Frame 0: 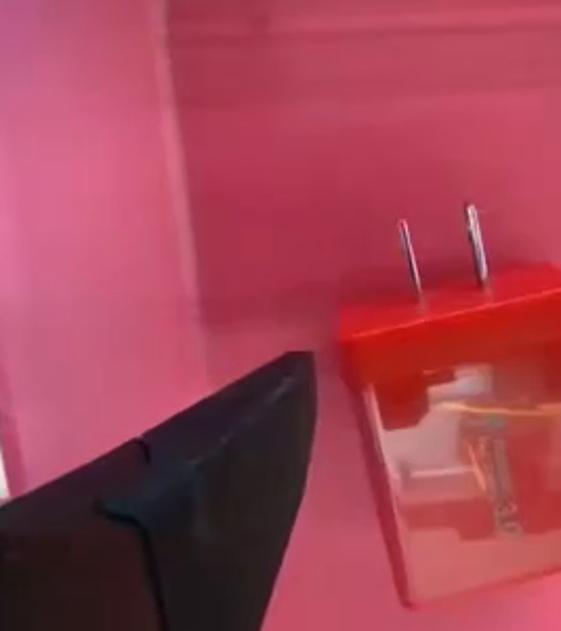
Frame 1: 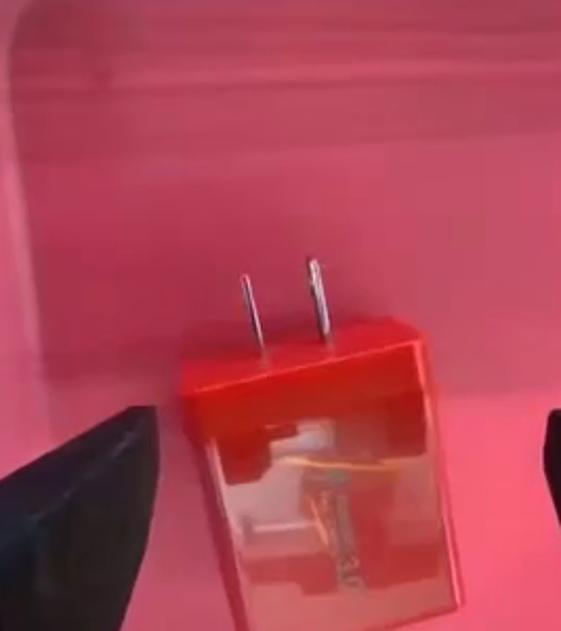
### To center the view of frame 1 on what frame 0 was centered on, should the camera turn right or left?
Left.

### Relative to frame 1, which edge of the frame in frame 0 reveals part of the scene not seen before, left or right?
Left.

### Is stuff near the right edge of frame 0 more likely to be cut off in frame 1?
No.

